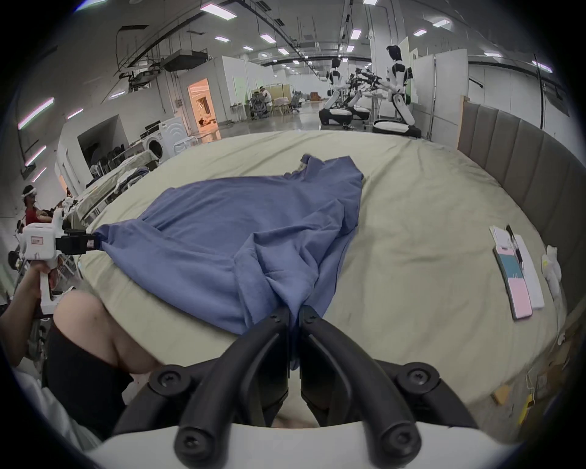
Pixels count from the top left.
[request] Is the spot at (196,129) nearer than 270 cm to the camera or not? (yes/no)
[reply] No
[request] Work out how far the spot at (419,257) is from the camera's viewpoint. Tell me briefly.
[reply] It's about 21.9 cm away.
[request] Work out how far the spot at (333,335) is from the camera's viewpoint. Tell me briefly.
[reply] Around 7.3 cm.
